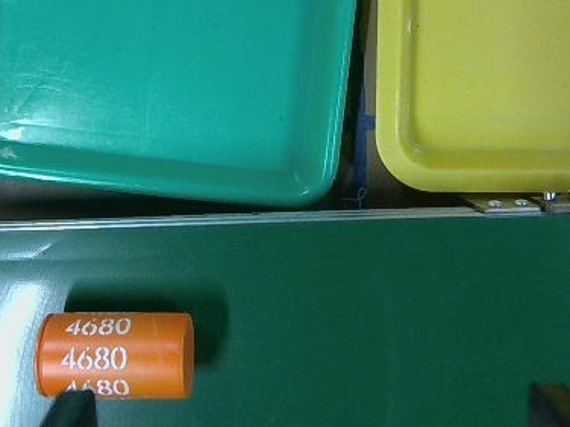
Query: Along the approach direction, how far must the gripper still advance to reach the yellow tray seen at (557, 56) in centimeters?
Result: About 30.2 cm
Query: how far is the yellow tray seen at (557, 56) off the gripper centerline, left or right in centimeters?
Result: Right 18.0 cm
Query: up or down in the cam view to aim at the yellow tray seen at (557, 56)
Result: Up
